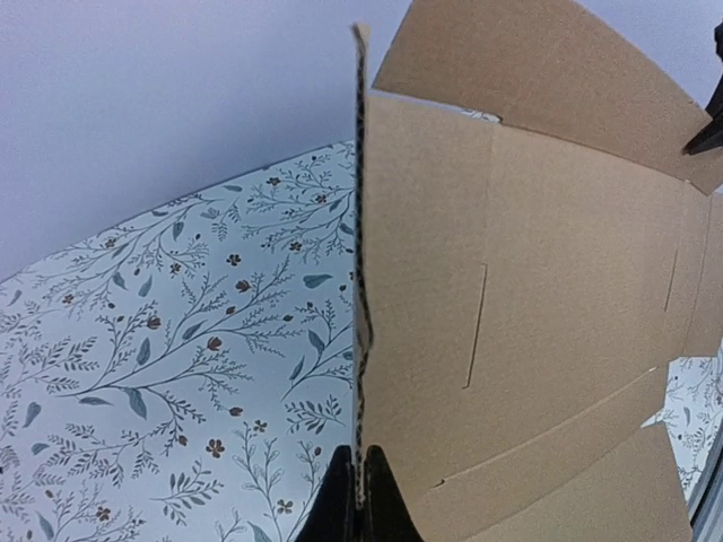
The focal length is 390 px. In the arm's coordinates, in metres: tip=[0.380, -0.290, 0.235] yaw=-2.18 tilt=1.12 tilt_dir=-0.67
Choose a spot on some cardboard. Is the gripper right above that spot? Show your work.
Cardboard: at (543, 268)
Where the gripper would land: (323, 509)
Offset right in the picture ≈ 0.096 m
Offset up in the picture ≈ 0.094 m
Picture right, in the arm's axes = (cos(yaw), sin(yaw)) = (cos(-2.18), sin(-2.18)) = (-0.572, -0.820)
Picture up, in the arm's axes = (-sin(yaw), cos(yaw)) = (0.820, -0.572)
Move = offset right · picture right + offset up · picture up = 0.096 · (-0.572, -0.820) + 0.094 · (0.820, -0.572) = (0.022, -0.132) m
Goal = tip + move = (0.380, -0.290) + (0.022, -0.132) = (0.402, -0.422) m
Length of the move = √(0.022² + (-0.132)²) = 0.134 m
Lined up (within 0.02 m)? 0.134 ≥ 0.02, so no
